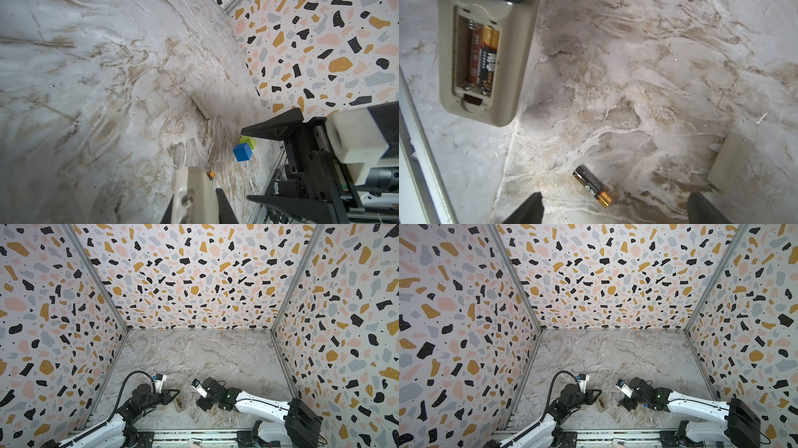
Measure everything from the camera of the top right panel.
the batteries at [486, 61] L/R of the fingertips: left
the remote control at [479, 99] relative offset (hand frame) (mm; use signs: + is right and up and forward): -96, +33, +52
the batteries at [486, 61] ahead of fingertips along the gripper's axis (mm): 49
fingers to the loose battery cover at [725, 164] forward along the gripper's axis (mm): 65
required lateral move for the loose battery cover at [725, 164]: right
